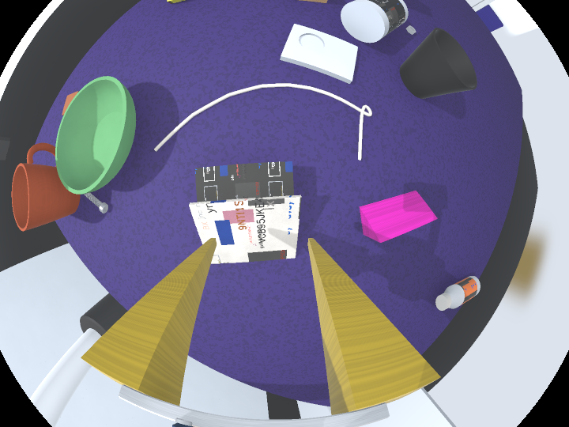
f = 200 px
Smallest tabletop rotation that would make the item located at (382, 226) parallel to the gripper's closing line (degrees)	14
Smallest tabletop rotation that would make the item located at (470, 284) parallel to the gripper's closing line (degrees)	1
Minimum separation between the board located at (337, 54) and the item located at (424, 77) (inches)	3
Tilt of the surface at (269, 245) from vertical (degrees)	59
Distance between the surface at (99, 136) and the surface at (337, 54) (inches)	12
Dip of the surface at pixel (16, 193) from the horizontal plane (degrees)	89
